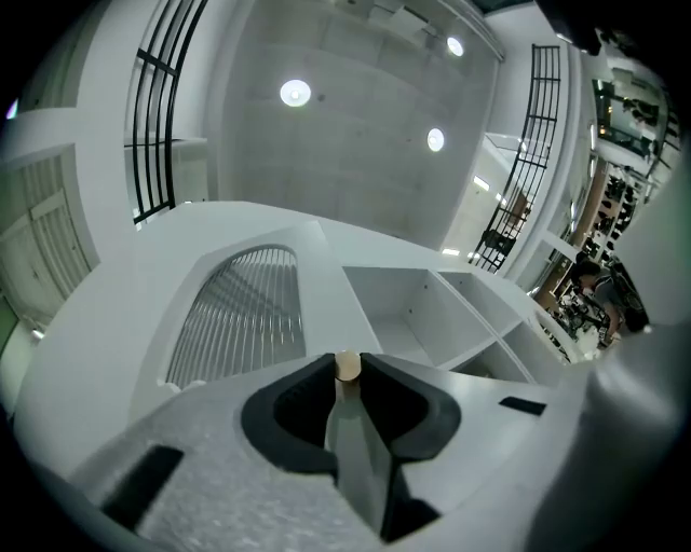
Question: Who's closer to the camera, the surface at (260,161) or the surface at (368,166)? Answer in a sentence.
Answer: Depth-wise, of the surface at (260,161) and the surface at (368,166), the nearer is the surface at (260,161).

Question: How far into the scene is the surface at (424,161), counting from the camera? [feet] No need to be exact. Answer in a sentence.
Answer: The distance between the lens and the surface at (424,161) is 13 feet.

Question: Is it the surface at (478,161) or the surface at (218,149) that's farther from the camera? Answer in a sentence.
Answer: Of the surface at (478,161) and the surface at (218,149), the more distant from the viewpoint is the surface at (478,161).

Question: the depth at the surface at (337,149)? [feet] No need to be exact. Answer in a sentence.
Answer: In camera coordinates, the surface at (337,149) has a depth of 12 feet.

Question: what depth is the surface at (397,202) at
[feet] No need to be exact. Tell me briefly.
Answer: The depth of the surface at (397,202) is 16 feet.

Question: What's the length of the vector from the surface at (218,149) to the surface at (478,161)? [feet] No need to be exact. Answer in a sentence.
Answer: Measured point to point, the surface at (218,149) and the surface at (478,161) are 22 feet apart.

